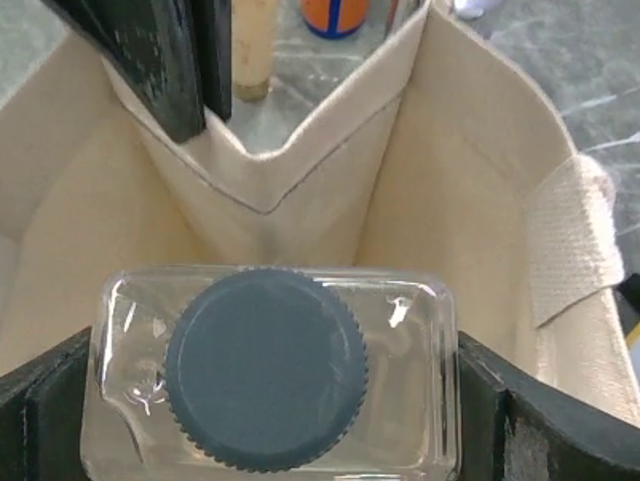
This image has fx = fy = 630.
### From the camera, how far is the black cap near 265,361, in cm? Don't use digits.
eleven centimetres

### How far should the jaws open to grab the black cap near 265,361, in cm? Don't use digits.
three centimetres

